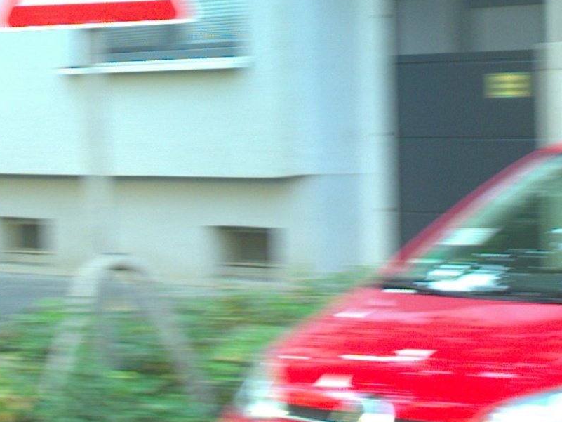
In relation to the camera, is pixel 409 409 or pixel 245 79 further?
pixel 245 79

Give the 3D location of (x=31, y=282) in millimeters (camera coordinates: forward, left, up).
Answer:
(18827, 1952, -563)

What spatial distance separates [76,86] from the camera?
60.3 ft

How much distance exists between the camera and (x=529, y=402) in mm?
6411

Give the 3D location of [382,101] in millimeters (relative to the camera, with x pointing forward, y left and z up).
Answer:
(16544, -694, 748)

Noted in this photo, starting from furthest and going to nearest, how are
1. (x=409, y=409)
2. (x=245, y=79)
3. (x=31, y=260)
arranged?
(x=31, y=260)
(x=245, y=79)
(x=409, y=409)

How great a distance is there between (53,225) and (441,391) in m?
12.9

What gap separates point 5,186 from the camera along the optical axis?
769 inches

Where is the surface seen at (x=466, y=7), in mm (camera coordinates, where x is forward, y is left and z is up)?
(16894, -1295, 1416)

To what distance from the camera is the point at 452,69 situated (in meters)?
16.3

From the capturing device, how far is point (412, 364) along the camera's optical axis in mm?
6845

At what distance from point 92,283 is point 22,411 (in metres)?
10.5

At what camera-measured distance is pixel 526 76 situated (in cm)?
1565

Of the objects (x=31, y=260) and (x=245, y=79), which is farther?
(x=31, y=260)

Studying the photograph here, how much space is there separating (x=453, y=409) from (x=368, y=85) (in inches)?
394

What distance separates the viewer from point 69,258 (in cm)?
1898

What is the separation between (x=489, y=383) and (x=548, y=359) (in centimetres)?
17

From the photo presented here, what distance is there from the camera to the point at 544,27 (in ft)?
51.1

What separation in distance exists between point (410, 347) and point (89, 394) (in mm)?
1611

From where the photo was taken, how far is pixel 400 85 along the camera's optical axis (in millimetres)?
16532

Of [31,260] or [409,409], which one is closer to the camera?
[409,409]

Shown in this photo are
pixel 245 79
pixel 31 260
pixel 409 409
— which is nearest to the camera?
pixel 409 409

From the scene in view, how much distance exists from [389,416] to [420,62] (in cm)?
990
